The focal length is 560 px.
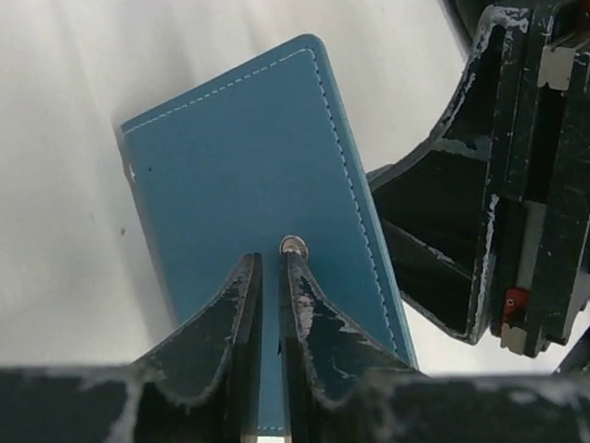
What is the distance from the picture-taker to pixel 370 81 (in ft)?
0.97

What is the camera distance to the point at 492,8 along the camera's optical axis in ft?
0.45

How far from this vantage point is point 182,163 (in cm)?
15.8

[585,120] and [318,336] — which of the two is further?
[585,120]

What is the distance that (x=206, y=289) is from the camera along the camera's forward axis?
16.9 centimetres

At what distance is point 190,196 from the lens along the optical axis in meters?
0.16

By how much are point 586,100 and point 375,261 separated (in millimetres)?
61

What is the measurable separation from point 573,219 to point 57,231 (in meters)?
0.14

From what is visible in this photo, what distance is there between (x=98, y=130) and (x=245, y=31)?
88mm

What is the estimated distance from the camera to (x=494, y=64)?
14.7cm

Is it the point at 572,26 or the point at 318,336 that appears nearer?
the point at 318,336

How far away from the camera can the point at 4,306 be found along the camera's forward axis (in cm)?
15.5

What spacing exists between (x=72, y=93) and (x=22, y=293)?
66 mm

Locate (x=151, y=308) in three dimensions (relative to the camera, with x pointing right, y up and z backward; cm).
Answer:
(-4.7, -2.8, -18.6)

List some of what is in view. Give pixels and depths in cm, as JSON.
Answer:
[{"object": "card holder", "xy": [238, 162], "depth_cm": 15.3}]

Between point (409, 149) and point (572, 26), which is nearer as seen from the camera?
point (572, 26)

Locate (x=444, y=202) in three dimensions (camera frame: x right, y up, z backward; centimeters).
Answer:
(4.8, 0.6, -18.1)

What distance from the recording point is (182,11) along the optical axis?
21.7 cm
